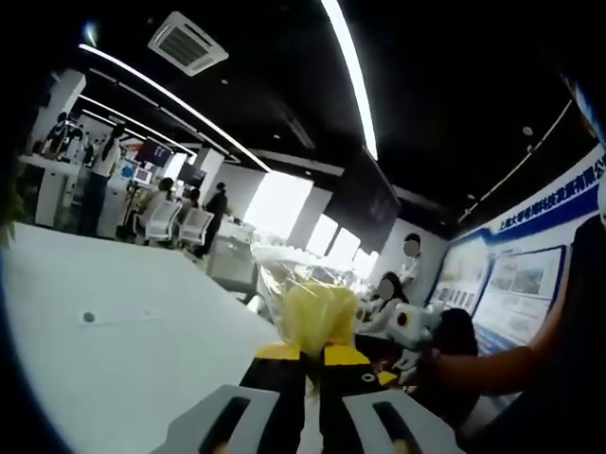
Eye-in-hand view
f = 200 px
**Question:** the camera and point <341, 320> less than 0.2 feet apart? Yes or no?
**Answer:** no

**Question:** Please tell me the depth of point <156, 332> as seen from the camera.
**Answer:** 1.2 feet

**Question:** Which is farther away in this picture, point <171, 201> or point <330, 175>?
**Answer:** point <330, 175>

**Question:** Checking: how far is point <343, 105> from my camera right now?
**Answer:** 6.9 feet

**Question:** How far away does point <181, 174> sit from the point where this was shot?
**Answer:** 8.8 feet

